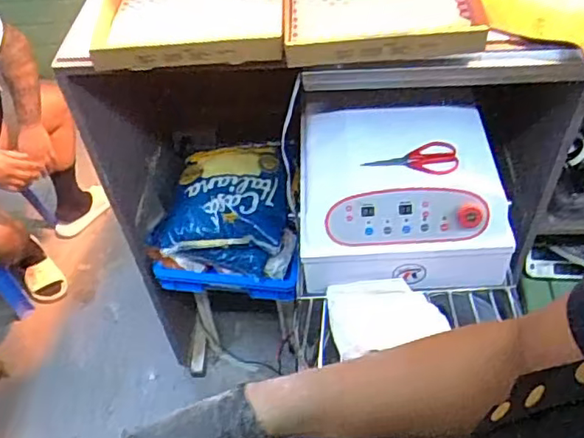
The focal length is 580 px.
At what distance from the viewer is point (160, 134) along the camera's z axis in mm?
1415

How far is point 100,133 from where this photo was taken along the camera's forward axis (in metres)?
1.145

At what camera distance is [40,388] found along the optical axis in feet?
5.805

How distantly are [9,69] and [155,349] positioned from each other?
93.0cm

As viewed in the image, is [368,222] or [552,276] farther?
[552,276]

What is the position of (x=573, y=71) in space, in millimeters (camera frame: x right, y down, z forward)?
(465, -243, 966)

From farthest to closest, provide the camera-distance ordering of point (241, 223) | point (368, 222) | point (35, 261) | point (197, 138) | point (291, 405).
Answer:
point (35, 261) → point (197, 138) → point (241, 223) → point (368, 222) → point (291, 405)

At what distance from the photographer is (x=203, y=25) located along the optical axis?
1.208m

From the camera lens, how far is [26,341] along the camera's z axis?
6.058 ft

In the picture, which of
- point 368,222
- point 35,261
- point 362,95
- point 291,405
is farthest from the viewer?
point 35,261

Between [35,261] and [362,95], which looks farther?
[35,261]

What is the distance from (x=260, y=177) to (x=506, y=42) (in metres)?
0.653

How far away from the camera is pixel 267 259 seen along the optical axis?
134.9 centimetres

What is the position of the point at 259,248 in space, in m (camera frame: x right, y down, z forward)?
(-0.076, 0.069, 1.353)

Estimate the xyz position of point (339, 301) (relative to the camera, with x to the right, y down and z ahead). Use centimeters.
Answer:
(8.6, 15.0, 105.9)

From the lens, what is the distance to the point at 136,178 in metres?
1.334

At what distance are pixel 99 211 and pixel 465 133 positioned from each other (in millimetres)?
1574

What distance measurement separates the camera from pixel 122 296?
6.388 ft

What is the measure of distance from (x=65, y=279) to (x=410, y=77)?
5.003 ft

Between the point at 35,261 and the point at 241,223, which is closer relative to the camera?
the point at 241,223

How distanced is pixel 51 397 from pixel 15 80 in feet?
3.114

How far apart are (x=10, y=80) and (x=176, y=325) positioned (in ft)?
2.852

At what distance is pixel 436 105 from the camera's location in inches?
42.81
